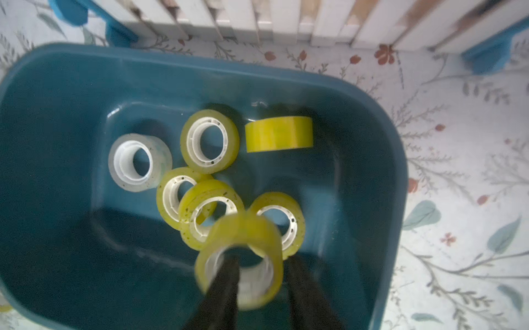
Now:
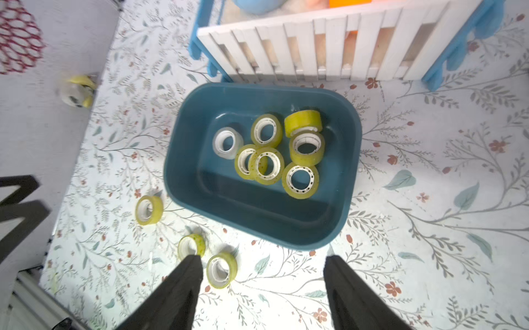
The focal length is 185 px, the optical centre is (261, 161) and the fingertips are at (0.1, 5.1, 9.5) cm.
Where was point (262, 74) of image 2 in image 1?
[191, 25]
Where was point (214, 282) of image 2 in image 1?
out of view
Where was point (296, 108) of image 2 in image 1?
[265, 103]
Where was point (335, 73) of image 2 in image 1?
[330, 33]
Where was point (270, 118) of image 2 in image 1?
[216, 119]
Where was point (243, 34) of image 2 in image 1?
out of view
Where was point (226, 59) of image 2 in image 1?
out of view
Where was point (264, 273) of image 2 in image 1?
out of view
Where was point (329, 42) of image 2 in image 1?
out of view
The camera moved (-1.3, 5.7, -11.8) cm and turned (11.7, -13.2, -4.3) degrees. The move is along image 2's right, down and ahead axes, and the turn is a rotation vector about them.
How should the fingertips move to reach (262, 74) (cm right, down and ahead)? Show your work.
Same point in image 1: (191, 25)
Lens distortion: small
With the camera's turn undone = (191, 25) rotated by (-11.7, 13.2, 4.3) degrees = (249, 78)
Shift in x = 249 − 262 = -13 px
Pixels from centre = 249 − 261 = -12 px
Depth = (focal length × move right − pixels from centre × move ahead) / shift = (185 × (-1.3) − (-12) × (-11.8)) / (-13) = (-240.5 − 141.6) / (-13) = -382.1 / (-13) = 29.4 cm
Right of the camera ≈ 0.1 cm
Down from the camera ≈ -12.9 cm
From the fingertips = (right, down, depth) − fingertips = (0.1, -12.9, 29.4) − (0.1, 5.1, 9.5) = (0.0, -18.0, 19.9) cm
Between the fingers? no
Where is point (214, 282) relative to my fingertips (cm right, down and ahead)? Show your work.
Same point in image 1: out of view, so can't triangulate
Depth ≈ 26.6 cm
Right of the camera ≈ -6.9 cm
Down from the camera ≈ 16.2 cm
From the fingertips = (right, down, depth) − fingertips = (-6.9, 16.2, 26.6) − (0.1, 5.1, 9.5) = (-7.0, 11.1, 17.1) cm
Between the fingers? no
